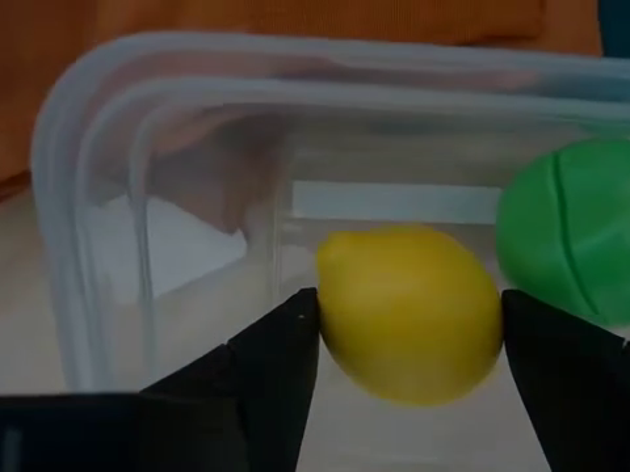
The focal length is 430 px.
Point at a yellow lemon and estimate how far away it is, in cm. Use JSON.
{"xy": [407, 312], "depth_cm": 9.5}
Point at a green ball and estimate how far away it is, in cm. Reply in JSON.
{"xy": [603, 249], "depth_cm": 10.1}
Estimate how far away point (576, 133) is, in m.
0.135
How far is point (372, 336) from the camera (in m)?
0.096
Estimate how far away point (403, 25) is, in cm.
11.3
